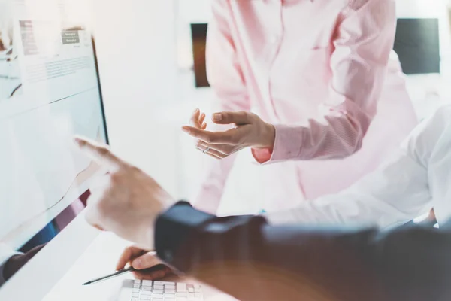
Estimate depth: the pen.
(a) 153.8cm
(b) 105.6cm
(c) 224.1cm
(d) 72.5cm
b
Straight-line distance, the spot at [287, 89] to the pen at [110, 276]?
(a) 47.1cm
(b) 25.4cm
(c) 7.4cm
(d) 13.7cm
a
The spot at [287, 89] — depth?
(a) 156.9cm
(b) 226.8cm
(c) 75.1cm
(d) 108.5cm
d
Along the viewing direction, how far away is the spot at [252, 138]?
(a) 201.6cm
(b) 397.9cm
(c) 102.2cm
c
What's the 3D distance the spot at [373, 183] to the spot at [307, 118]?
(a) 31.8cm
(b) 9.6cm
(c) 17.5cm
c
